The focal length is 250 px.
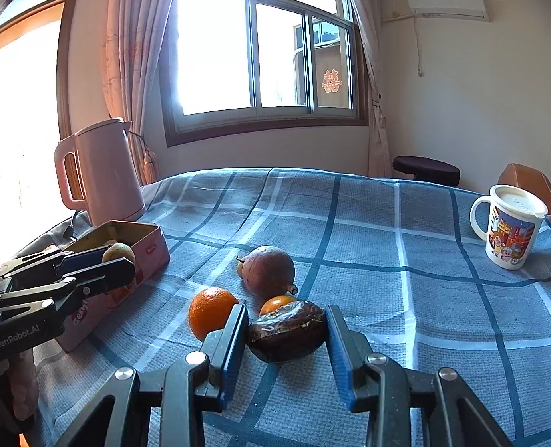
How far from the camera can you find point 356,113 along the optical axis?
205.1cm

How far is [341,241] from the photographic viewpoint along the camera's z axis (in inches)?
12.72

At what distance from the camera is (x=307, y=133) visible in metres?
1.70

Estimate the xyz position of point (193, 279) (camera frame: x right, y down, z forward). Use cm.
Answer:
(-9.4, 6.3, 26.7)

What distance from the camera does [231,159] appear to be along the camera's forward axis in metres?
1.40

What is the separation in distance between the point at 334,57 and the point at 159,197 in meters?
2.10

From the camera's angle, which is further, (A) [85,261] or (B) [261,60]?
(B) [261,60]

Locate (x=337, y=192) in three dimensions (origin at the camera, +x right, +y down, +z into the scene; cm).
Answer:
(10.2, -5.3, 39.8)

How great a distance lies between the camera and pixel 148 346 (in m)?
0.18

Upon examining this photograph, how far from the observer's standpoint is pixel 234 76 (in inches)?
52.42

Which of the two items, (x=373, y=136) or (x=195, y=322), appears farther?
(x=373, y=136)

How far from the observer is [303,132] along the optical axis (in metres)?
1.68

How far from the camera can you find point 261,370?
0.16 meters

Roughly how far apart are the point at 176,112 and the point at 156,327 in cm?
122.0

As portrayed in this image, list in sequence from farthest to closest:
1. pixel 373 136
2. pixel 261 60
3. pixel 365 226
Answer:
1. pixel 373 136
2. pixel 261 60
3. pixel 365 226

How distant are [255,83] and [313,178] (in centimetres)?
128.2

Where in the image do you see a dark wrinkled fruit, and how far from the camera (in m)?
[288,335], 0.093 m

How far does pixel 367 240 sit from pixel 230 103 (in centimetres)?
137.5
